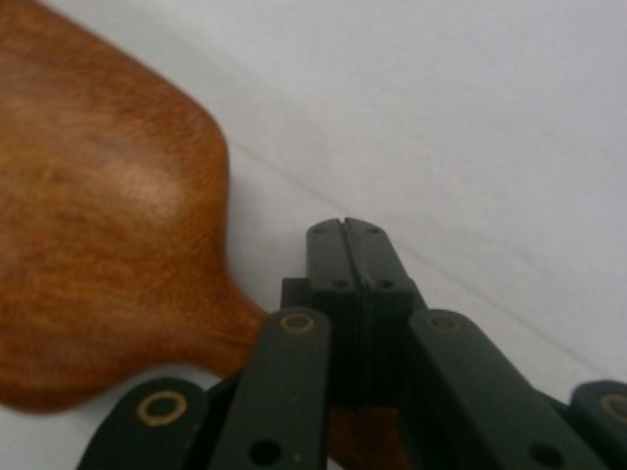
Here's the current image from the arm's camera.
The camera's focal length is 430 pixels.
I need to know: is the surface at (383, 339) over 4.3 cm from the camera? Write 1 for yes and 0 for no. 1
Can you tell me which is farther away, the surface at (596, 261) or the surface at (147, 320)? Reply in plain English. For the surface at (596, 261) versus the surface at (147, 320), the deeper object is the surface at (596, 261).
Can you tell how far the surface at (294, 130) is from the camera? (in cm) Reply in plain English. The camera is separated from the surface at (294, 130) by 12.6 cm.
Length of the straight line joining the surface at (20, 416) and the surface at (541, 89)? (in cm) Reply in plain English. The distance from the surface at (20, 416) to the surface at (541, 89) is 17.8 cm.
Is the surface at (20, 416) more distant from the camera than 5.3 cm? Write 1 for yes and 0 for no. 1
